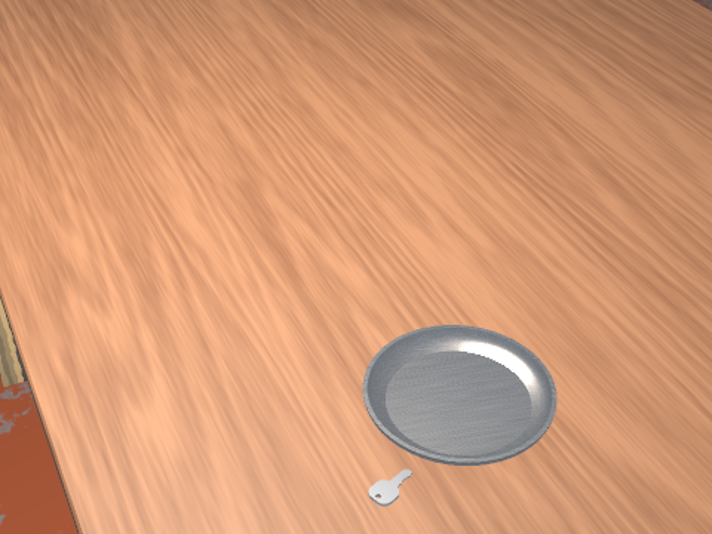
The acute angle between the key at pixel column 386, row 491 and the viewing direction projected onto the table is 44 degrees.
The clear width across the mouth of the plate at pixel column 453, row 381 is 14.3 centimeters.
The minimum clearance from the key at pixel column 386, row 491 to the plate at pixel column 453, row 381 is 1.1 centimeters.
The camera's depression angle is 38 degrees.
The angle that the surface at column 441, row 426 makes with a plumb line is 90 degrees.
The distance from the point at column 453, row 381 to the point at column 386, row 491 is 12.3 centimeters.
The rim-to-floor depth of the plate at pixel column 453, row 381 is 1.3 centimeters.
